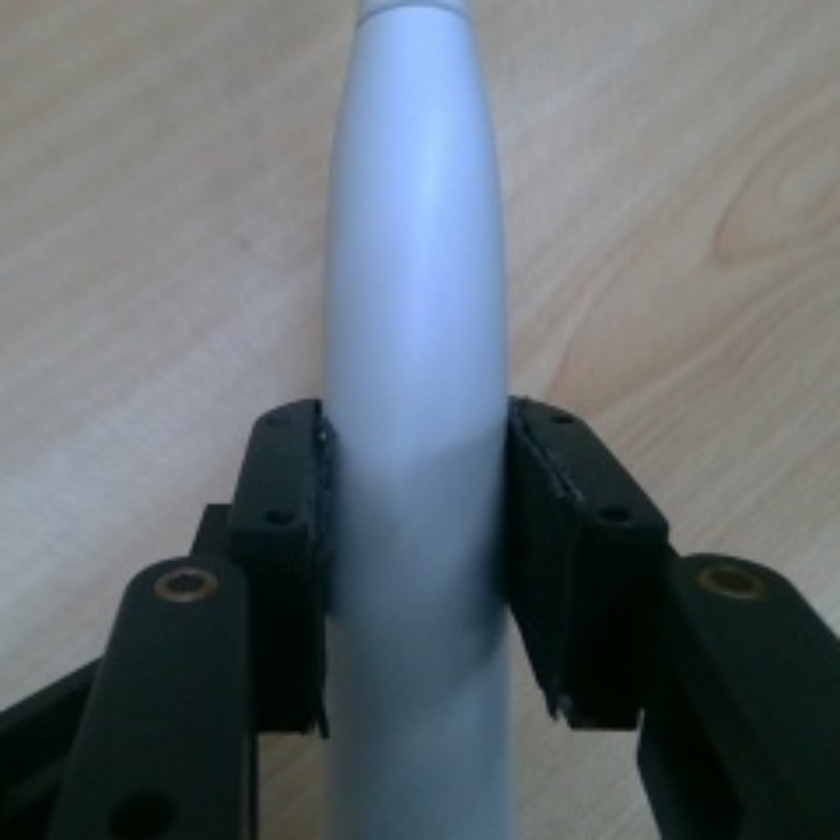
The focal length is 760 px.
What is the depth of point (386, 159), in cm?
9.6
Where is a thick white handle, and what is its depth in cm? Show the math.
Location: (418, 306)
Endpoints: (334, 420), (502, 420)
Apparent size = 502 - 334 = 168 px
Physical size ≈ 2.1 cm
Distance = focal length · physical size / apparent size = 760 · 2.1 / 168 = 9.5 cm
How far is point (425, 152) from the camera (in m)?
0.096
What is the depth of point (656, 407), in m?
0.158
